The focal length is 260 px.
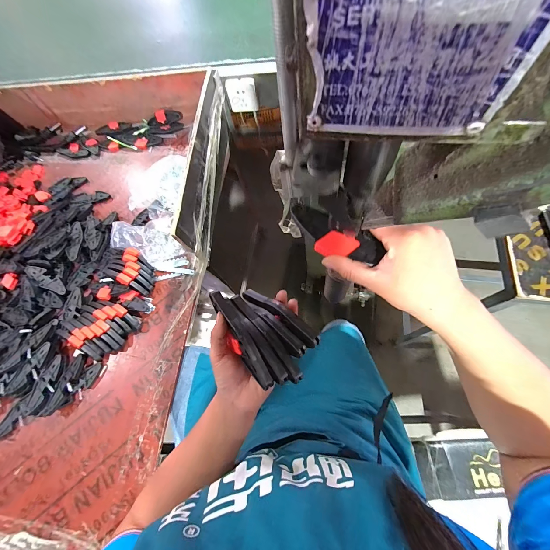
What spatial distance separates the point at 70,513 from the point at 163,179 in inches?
30.58

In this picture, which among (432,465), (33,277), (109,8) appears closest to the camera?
(432,465)

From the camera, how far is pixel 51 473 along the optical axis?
53.1 cm

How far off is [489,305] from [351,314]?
0.703 m

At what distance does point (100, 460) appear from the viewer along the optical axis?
532 millimetres

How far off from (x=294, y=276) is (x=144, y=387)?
3.017ft

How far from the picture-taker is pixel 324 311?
3.728 feet

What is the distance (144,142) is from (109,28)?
661 millimetres

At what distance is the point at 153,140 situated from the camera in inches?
33.61

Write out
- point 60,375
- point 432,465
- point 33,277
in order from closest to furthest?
point 432,465 < point 60,375 < point 33,277

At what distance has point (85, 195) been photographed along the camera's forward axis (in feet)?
2.687

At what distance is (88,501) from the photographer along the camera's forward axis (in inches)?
19.95

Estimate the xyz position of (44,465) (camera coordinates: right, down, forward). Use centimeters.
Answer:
(-48.0, 39.8, 53.7)

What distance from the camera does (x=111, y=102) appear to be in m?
0.831

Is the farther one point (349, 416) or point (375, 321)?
point (375, 321)

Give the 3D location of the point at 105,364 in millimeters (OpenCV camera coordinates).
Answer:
(-400, 212, 609)

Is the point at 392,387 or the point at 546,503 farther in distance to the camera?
the point at 392,387

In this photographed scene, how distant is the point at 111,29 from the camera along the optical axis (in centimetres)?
106.7

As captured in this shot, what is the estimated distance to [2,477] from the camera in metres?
0.539

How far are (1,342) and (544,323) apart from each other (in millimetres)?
2208

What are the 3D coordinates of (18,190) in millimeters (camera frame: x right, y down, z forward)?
(-825, -272, 828)

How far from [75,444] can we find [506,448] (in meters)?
0.753

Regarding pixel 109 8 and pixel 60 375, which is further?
pixel 109 8
